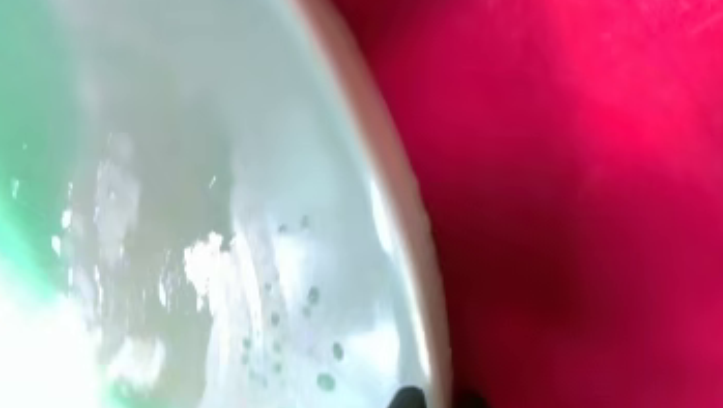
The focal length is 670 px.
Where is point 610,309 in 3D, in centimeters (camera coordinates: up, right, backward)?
(-1.3, 3.2, -8.3)

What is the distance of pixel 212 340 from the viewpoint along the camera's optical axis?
111 mm

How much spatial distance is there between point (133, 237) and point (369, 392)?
0.152 feet

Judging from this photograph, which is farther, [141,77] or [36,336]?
[36,336]

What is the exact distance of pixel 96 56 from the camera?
10.7 centimetres

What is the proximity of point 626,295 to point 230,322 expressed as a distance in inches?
2.35

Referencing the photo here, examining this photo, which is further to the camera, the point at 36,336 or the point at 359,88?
the point at 36,336

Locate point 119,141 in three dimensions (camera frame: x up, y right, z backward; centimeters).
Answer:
(1.0, -3.7, -11.0)

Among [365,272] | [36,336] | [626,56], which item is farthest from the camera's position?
[36,336]

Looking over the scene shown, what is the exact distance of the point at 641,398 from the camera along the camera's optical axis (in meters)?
0.08

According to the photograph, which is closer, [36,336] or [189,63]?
[189,63]

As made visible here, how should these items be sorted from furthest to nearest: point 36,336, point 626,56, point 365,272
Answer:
point 36,336 → point 365,272 → point 626,56

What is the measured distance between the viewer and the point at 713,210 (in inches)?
2.87

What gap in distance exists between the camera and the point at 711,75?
0.227 feet

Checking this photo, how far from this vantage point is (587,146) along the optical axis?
0.257ft

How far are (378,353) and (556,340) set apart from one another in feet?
0.08

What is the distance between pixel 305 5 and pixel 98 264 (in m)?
0.06

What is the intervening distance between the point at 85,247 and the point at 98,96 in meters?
0.03

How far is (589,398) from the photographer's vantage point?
0.288 ft

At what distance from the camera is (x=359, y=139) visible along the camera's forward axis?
0.09 metres

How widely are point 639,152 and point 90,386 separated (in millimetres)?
106

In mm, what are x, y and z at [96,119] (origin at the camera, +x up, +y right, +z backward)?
(14, -41, -111)

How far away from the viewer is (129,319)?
0.12 meters
